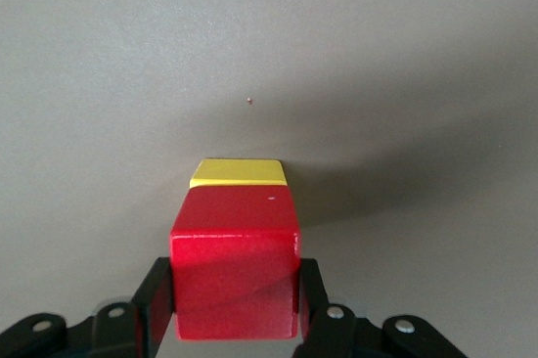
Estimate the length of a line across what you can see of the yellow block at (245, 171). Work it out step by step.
Real span ≈ 4.9 cm
Edge pixels: (194, 173), (281, 170)
Span in pixels = √((281 - 194)² + (173 - 170)²) = 87 px
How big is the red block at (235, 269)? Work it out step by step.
Real span ≈ 6.7 cm
Edge pixels: (235, 186), (235, 338)
Span in pixels = 338 - 186 = 152 px
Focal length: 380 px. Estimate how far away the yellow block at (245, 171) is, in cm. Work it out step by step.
Depth = focal length × real span / span in pixels = 380 × 4.9 / 87 = 21.4 cm
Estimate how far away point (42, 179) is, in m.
0.236
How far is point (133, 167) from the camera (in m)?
0.236
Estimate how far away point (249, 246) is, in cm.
14.8
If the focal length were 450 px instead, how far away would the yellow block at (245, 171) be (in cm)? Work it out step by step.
Depth = focal length × real span / span in pixels = 450 × 4.9 / 87 = 25.3 cm
